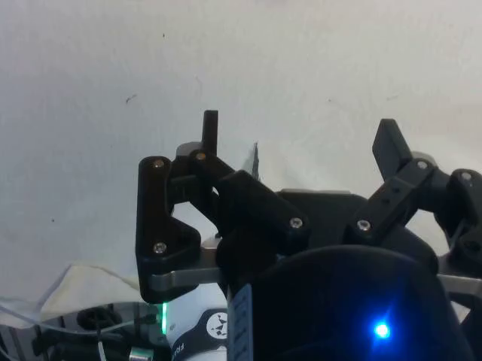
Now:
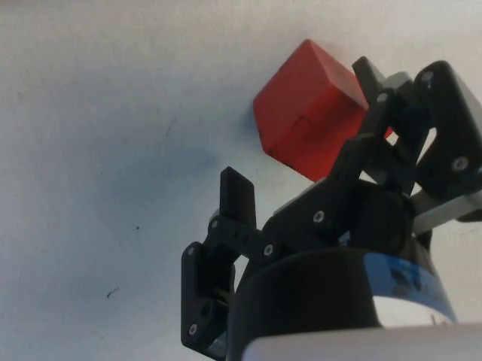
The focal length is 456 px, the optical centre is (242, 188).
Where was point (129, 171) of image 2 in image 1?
out of view
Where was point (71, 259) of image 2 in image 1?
[110, 56]
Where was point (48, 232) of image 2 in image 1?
[101, 23]
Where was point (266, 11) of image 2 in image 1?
out of view
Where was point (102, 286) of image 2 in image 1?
[124, 89]
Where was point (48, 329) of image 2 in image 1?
[73, 127]
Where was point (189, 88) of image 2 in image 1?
out of view
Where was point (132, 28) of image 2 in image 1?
out of view
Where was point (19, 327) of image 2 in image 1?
[51, 120]
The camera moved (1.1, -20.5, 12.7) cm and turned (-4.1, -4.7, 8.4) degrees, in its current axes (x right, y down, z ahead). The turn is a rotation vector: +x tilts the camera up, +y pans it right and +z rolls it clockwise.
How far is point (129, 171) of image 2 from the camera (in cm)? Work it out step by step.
Match in image 1: out of view, so can't triangulate
Estimated depth ≈ 29.6 cm
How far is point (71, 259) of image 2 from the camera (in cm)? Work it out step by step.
Match in image 1: (110, 56)
Lens distortion: small
Without the rotation = (110, 56) rotated by (4.1, 4.7, -8.4) degrees = (127, 41)
Disparity in y = 41 − 259 = -218 px
Pixels from centre = 41 − 188 = -147 px
Depth = (focal length × move down − pixels from centre × move ahead) / disparity = (456 × (-20.5) − (-147) × 12.7) / (-218) = (-9348 − (-1866.9)) / (-218) = -7481.1 / (-218) = 34.3 cm
